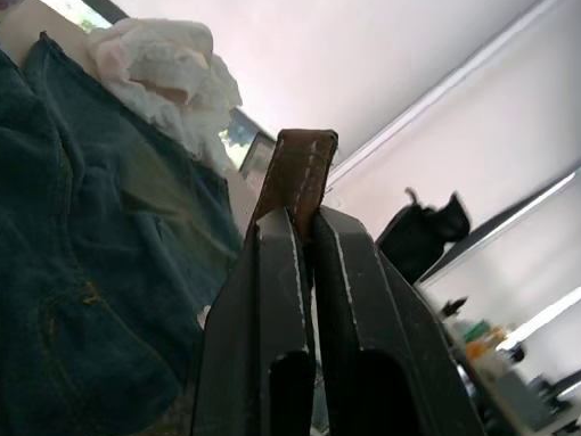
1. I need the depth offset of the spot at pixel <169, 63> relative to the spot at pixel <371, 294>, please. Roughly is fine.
462 mm
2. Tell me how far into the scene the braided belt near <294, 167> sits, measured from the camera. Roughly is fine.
105 mm
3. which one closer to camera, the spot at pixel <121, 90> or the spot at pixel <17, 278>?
the spot at pixel <17, 278>
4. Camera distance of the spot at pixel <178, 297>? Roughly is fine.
311 mm
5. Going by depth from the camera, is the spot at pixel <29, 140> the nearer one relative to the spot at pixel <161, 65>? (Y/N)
Y
